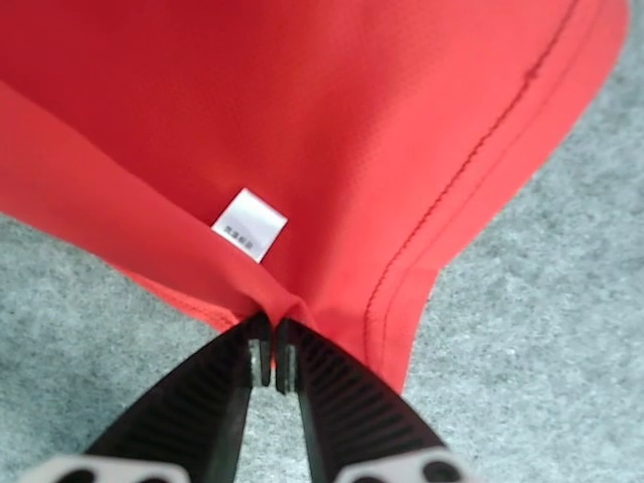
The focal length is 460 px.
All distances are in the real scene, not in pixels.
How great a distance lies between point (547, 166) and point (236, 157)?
0.091 metres

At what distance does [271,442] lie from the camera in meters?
0.172

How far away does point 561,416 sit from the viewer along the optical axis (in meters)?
0.170

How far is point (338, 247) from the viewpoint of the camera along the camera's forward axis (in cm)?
13.6

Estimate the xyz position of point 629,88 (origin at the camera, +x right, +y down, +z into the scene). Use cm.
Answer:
(8.6, -4.1, 12.5)

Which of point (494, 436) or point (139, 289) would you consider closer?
point (139, 289)

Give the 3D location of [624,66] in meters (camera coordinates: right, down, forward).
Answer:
(0.083, -0.046, 0.123)

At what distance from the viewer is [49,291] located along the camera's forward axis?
5.83 inches

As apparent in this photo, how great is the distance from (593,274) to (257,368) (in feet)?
0.363

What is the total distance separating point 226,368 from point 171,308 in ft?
0.182

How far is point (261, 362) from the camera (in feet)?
0.376

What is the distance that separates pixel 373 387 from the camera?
0.095m

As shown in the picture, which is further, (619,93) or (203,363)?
(619,93)

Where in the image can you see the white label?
(250, 224)

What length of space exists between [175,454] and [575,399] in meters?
0.150

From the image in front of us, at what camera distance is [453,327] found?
154 mm

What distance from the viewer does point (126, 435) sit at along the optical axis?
8.0 centimetres
